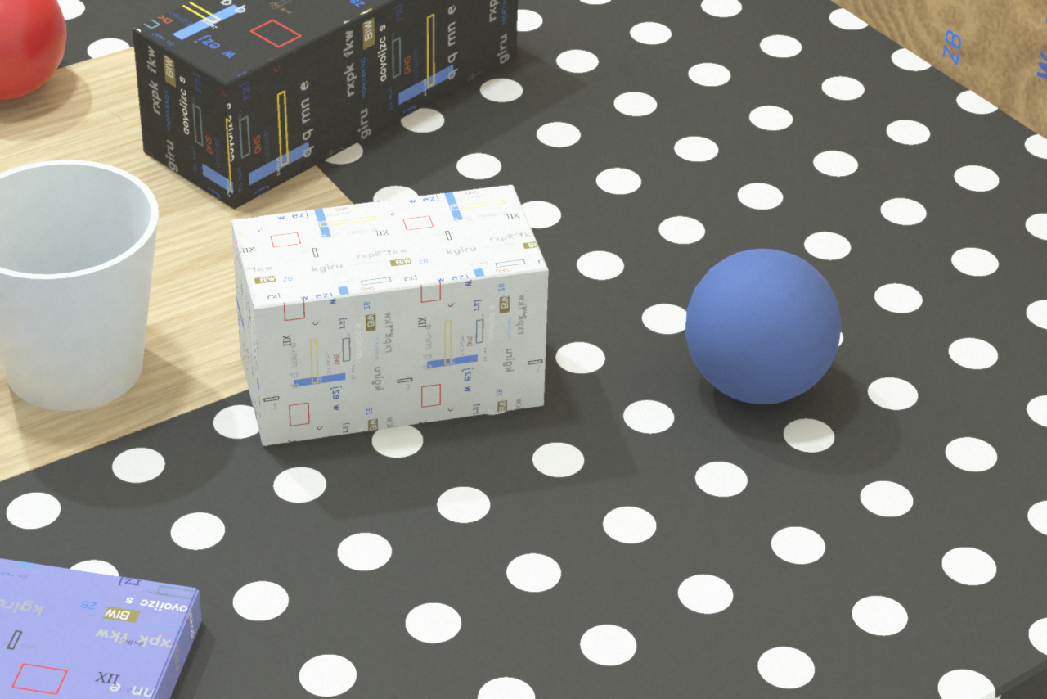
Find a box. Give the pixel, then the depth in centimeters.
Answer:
[390,313], 101.0 centimeters

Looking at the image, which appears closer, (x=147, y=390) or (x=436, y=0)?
(x=147, y=390)

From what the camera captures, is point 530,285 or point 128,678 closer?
point 128,678

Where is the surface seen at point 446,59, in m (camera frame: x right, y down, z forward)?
(-0.039, -0.146, 1.237)

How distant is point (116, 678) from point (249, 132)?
330 millimetres

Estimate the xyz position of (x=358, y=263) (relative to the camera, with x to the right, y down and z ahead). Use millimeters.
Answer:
(-68, -35, 1015)

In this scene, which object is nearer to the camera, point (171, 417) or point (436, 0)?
point (171, 417)

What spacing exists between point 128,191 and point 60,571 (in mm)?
183

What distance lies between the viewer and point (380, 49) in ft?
3.920

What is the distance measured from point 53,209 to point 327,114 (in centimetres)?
17.2

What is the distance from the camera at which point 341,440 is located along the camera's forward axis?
1.043 metres

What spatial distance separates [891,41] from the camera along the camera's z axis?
130.1 centimetres

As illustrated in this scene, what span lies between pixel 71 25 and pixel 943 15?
0.456 m

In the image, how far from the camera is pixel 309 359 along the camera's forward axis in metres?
1.014

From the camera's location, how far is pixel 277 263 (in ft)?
3.327

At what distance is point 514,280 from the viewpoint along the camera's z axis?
101.4 cm

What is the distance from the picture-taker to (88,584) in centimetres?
94.8

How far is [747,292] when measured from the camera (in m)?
1.027
